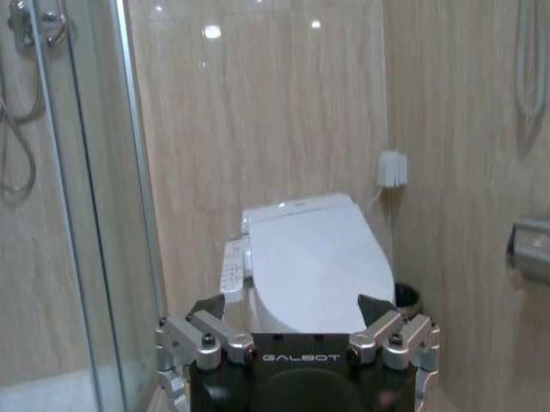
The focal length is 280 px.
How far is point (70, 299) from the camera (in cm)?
118.0
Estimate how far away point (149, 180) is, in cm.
117.7
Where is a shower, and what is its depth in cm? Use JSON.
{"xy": [54, 21], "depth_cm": 73.8}
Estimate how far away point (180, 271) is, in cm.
123.9
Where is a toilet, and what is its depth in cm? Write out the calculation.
Pixel: (314, 255)
Opposite edges: (252, 278), (384, 256)
Span in pixels = √((384 − 252)² + (278 − 256)²) = 134 px
Real span ≈ 36.2 cm
Depth = focal length × real span / span in pixels = 280 × 36.2 / 134 = 75.6 cm
